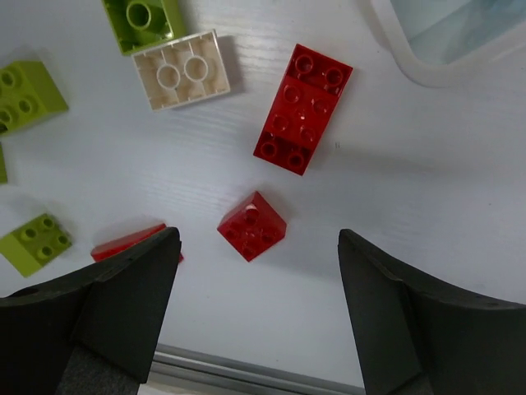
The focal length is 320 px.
**After a horizontal mirror of the image, is the green lego at (x=34, y=244) found to the right or left of the red lego at (x=252, y=226)?**
right

**Once the image is turned upside down by a half-turn rotation, is the red lego at (x=252, y=226) on the right or left of the green lego at (x=34, y=244)?**
left

